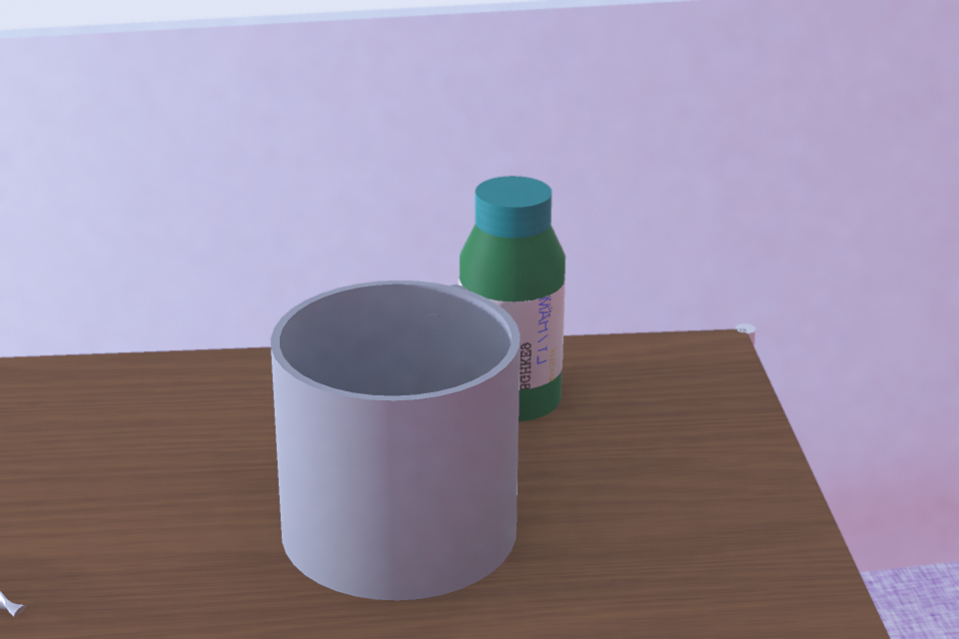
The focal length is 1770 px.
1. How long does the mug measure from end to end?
4.6 inches
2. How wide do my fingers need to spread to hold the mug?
3.3 inches
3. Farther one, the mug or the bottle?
The bottle
